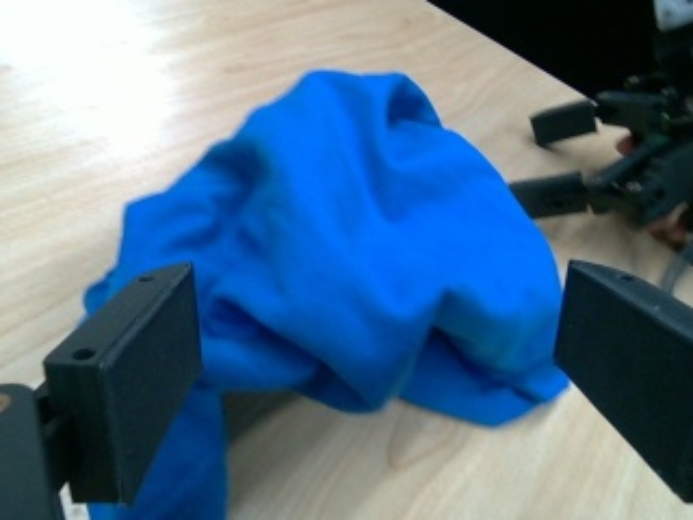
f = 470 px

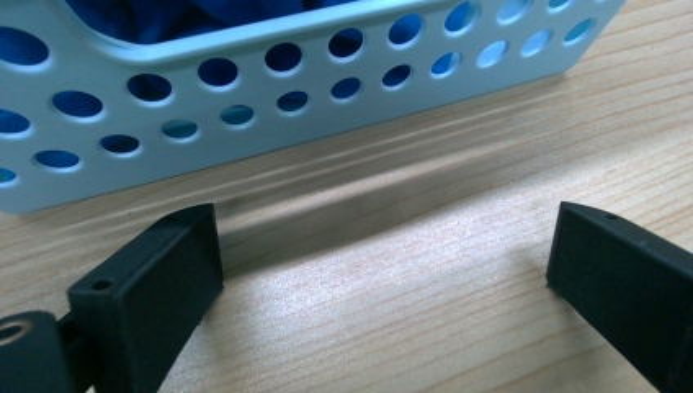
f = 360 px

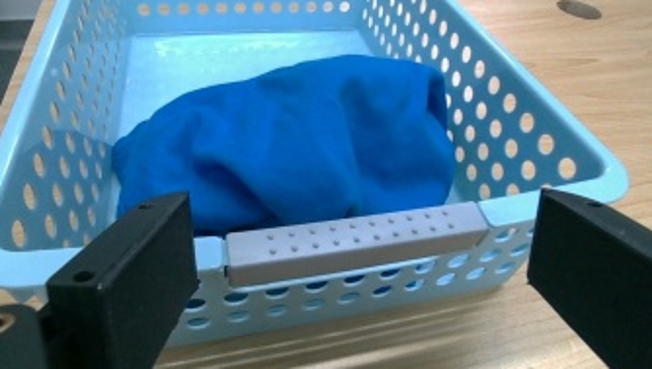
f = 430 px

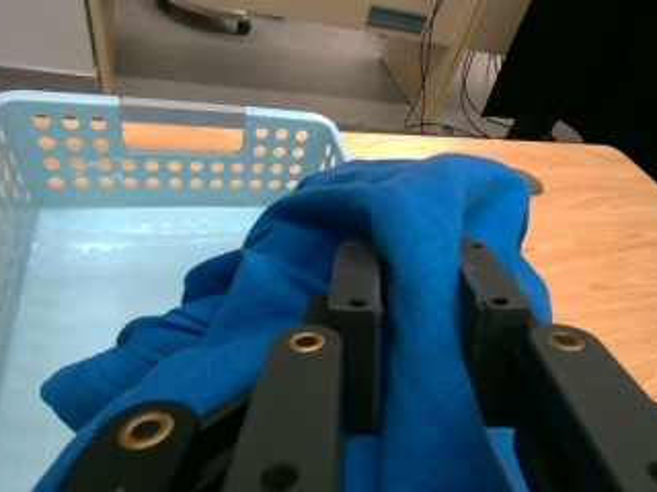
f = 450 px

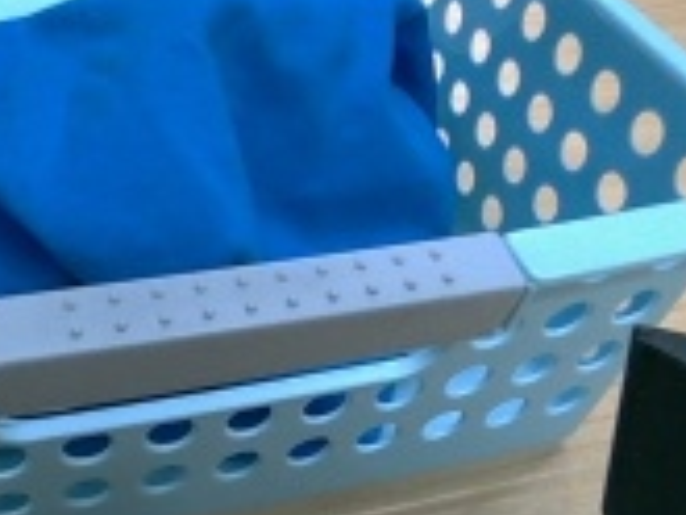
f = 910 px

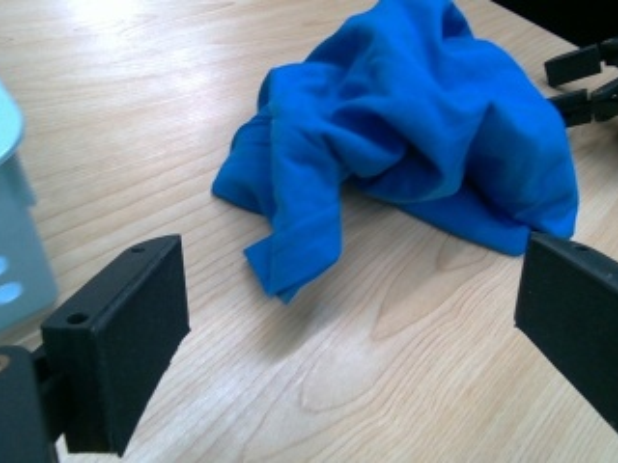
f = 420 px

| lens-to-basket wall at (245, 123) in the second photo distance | 3.8in |
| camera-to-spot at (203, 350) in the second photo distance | 3.6in |
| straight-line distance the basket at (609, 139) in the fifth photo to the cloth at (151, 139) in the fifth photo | 4.2in |
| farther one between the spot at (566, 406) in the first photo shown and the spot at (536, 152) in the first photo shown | the spot at (536, 152) in the first photo shown |
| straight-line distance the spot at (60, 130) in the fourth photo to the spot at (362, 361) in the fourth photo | 11.5in |
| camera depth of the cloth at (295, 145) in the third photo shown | 5.9in |
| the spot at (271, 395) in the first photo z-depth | 6.8in |
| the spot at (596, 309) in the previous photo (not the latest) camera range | 7.1in |
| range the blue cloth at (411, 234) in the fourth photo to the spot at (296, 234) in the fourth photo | 1.8in |
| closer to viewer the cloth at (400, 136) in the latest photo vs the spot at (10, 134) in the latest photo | the spot at (10, 134) in the latest photo |
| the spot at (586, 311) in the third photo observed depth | 3.2in |
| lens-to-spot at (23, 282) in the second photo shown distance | 3.8in |
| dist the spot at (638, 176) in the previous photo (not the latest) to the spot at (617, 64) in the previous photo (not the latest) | 1.0in |
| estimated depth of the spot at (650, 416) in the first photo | 3.0in |
